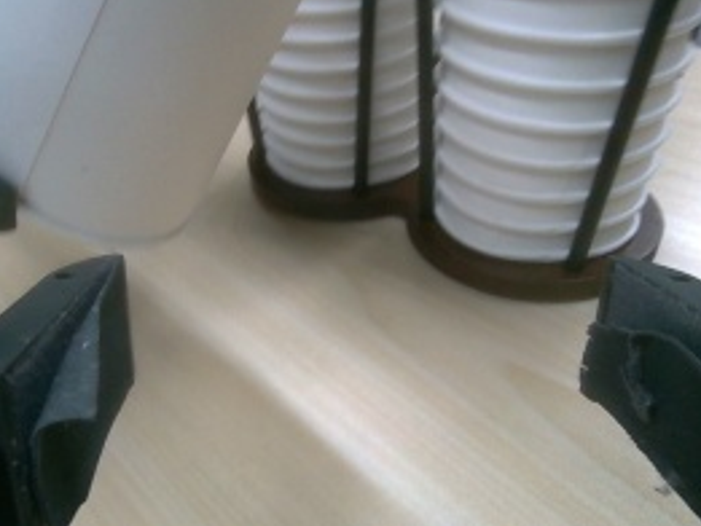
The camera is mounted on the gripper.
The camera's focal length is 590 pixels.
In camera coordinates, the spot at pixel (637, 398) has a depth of 8.4 centimeters.
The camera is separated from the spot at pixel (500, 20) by 17.9 centimeters.
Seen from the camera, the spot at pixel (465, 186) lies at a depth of 22.4 centimeters.
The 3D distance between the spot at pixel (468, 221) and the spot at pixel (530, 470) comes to 9.6 centimeters.
